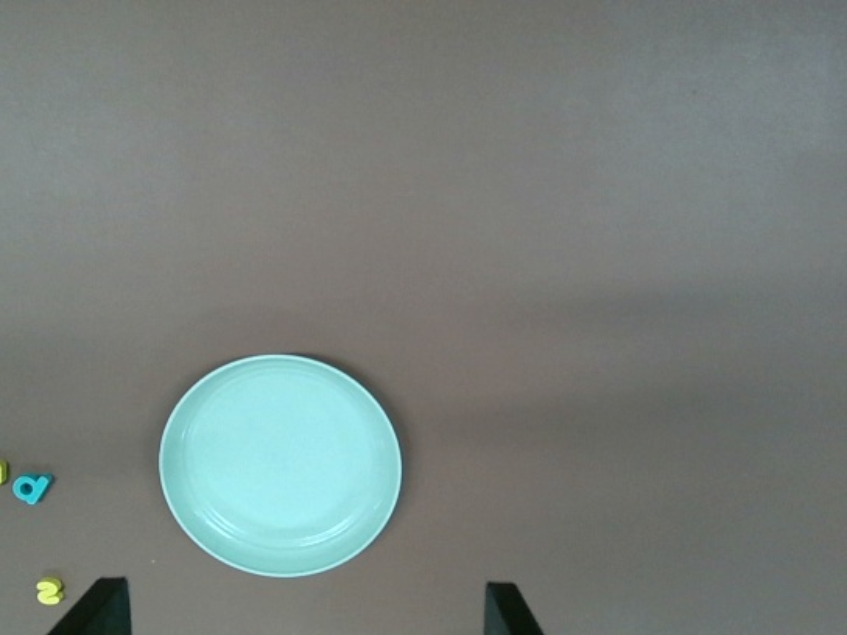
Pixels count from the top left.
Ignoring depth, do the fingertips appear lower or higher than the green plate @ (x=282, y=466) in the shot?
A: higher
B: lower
B: lower
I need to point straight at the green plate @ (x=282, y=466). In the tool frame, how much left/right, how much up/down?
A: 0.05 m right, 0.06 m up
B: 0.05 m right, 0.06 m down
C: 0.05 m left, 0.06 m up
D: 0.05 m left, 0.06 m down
D: 0.05 m left, 0.06 m down
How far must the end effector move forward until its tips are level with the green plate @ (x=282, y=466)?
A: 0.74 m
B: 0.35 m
B: 0.35 m
